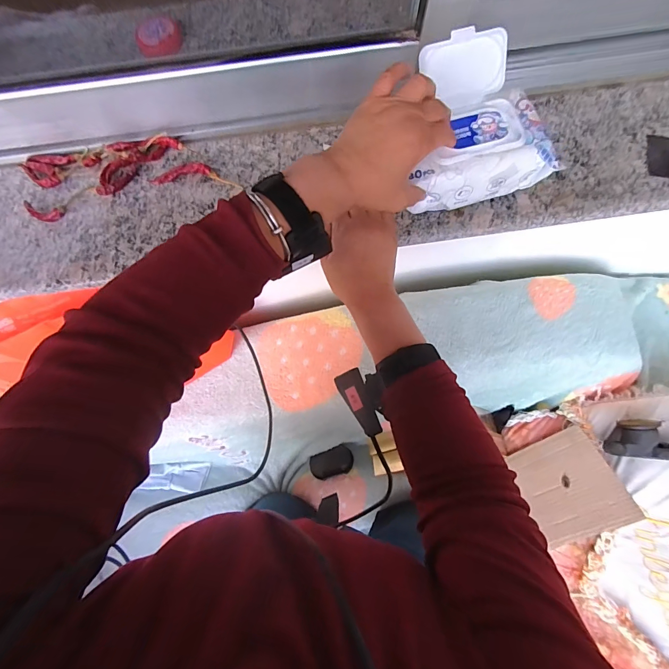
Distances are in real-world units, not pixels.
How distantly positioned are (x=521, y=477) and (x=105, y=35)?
989 millimetres

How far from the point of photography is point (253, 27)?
49.9 centimetres

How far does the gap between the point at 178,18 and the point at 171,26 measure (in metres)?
0.025

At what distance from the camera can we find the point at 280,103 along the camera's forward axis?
0.464 meters

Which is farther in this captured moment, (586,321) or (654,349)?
(654,349)

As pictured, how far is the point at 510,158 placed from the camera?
1.158 feet

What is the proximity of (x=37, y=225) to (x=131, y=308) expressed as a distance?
321mm

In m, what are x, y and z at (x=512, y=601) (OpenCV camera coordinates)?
(0.103, 0.154, 0.206)

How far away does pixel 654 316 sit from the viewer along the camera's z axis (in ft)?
2.386

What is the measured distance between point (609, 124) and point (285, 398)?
1.900 ft

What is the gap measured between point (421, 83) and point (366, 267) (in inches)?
6.60

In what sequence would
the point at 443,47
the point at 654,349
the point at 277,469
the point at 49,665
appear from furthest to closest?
the point at 277,469 > the point at 654,349 > the point at 443,47 > the point at 49,665

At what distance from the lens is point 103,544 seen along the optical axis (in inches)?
7.56

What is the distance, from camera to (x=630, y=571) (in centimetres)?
58.6

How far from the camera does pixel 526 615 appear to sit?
0.199 meters

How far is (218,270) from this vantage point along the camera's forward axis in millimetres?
245

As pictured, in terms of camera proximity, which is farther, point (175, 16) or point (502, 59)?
point (175, 16)

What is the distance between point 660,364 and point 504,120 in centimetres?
64.3

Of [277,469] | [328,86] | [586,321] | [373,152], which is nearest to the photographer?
[373,152]

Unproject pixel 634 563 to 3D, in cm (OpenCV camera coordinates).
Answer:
(49.3, 37.6, 58.7)

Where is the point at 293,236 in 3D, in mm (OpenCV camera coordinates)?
(-33, -77, 283)

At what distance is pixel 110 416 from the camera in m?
0.206

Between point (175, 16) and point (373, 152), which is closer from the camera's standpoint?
point (373, 152)
